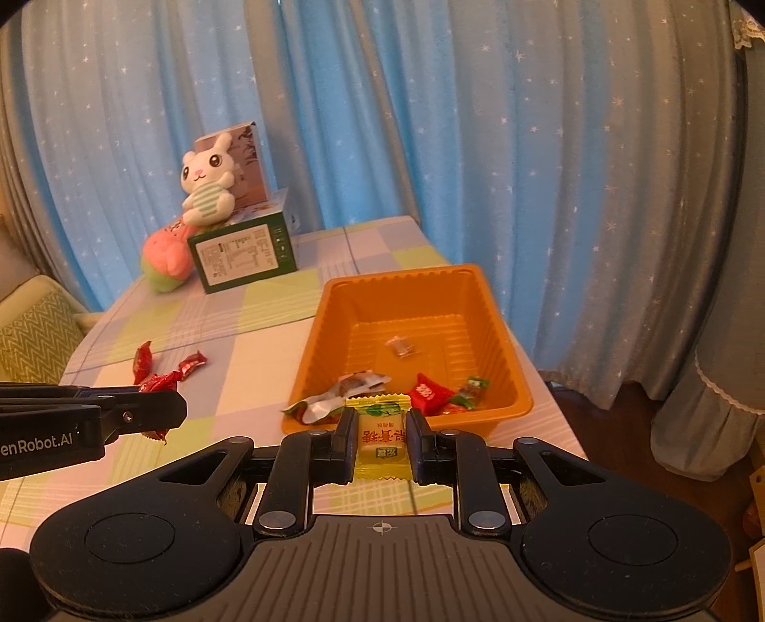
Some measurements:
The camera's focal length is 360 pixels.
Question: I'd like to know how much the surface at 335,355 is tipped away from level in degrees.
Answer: 73 deg

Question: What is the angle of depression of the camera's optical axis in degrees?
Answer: 33 deg

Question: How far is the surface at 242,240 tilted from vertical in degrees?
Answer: 5 deg

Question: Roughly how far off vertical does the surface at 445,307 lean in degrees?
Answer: 18 deg

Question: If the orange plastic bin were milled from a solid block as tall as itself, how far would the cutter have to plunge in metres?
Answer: 0.068 meters

